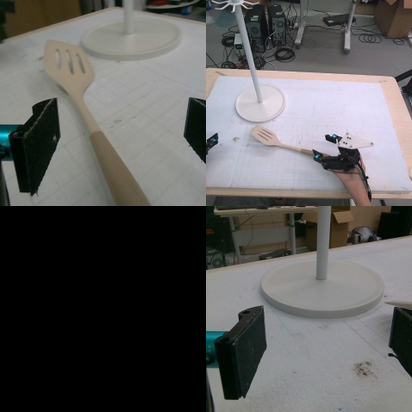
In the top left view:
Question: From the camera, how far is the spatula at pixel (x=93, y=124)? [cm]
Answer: approx. 21.1 cm

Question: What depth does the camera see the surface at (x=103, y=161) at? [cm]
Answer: approx. 17.1 cm

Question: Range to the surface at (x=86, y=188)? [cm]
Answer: approx. 15.9 cm

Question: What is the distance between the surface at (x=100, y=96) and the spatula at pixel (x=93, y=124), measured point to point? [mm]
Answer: approx. 57 mm

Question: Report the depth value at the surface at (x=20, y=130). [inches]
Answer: approx. 2.7 in

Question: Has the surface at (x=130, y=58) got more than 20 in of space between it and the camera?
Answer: no

